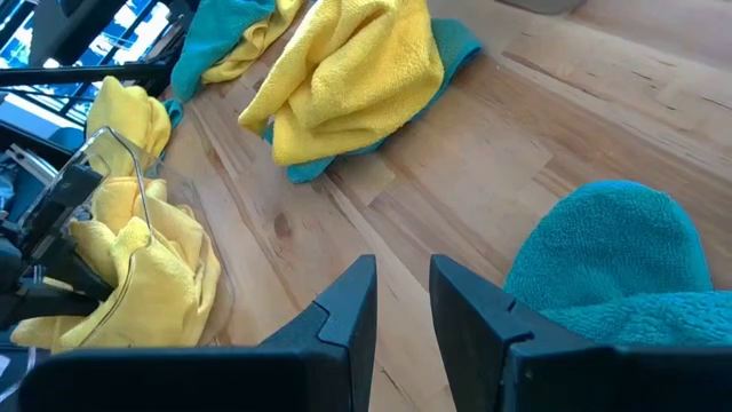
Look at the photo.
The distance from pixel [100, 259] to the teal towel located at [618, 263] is 15.1 inches.
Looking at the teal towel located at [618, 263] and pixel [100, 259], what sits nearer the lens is the teal towel located at [618, 263].
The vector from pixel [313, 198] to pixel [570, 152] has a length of 8.5 inches.
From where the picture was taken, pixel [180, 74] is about 21.7 inches away.
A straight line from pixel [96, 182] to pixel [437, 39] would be 12.0 inches long.
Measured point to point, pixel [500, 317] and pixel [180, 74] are 24.2 inches apart.
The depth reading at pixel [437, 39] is 12.6 inches.
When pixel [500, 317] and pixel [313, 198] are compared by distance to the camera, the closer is pixel [500, 317].
